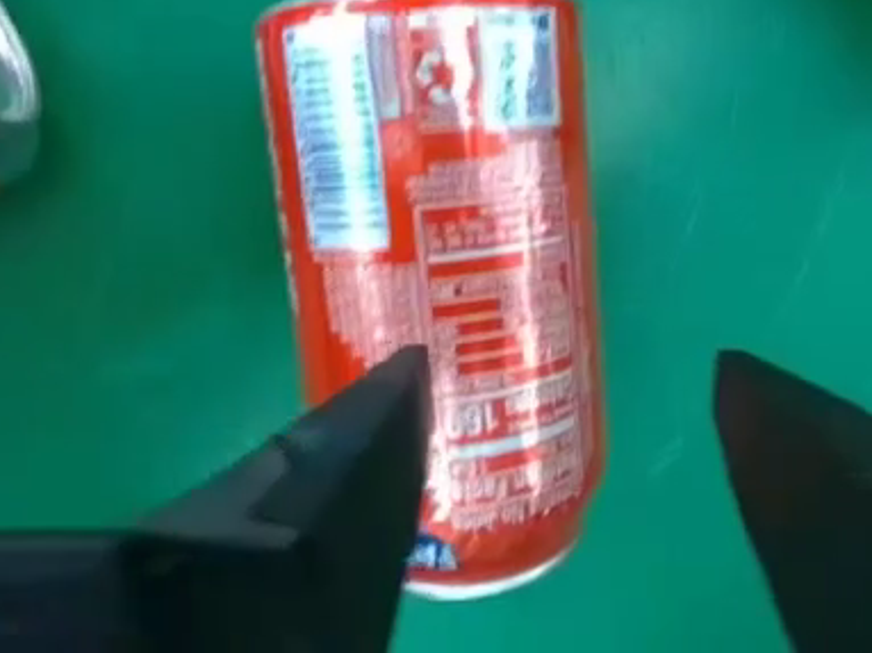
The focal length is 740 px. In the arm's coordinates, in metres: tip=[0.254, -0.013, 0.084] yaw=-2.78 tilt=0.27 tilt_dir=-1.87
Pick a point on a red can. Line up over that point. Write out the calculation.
Red can: at (433, 267)
Where the gripper would land: (550, 349)
Error right in the image ≈ -0.020 m
Error up in the image ≈ 0.015 m
Image right, in the arm's axes = (cos(yaw), sin(yaw)) = (cos(-2.78), sin(-2.78)) = (-0.935, -0.354)
Image up, in the arm's axes = (-sin(yaw), cos(yaw)) = (0.354, -0.935)
Move = error right * image right + error up * image up = -0.020 * (-0.935, -0.354) + 0.015 * (0.354, -0.935) = (0.024, -0.007) m
New position = tip + move = (0.254, -0.013) + (0.024, -0.007) = (0.278, -0.020) m
Distance to move = sqrt(0.024^2 + (-0.007)^2) = 0.025 m
Lined up before moving (within 0.02 m)? 0.025 >= 0.02, so no
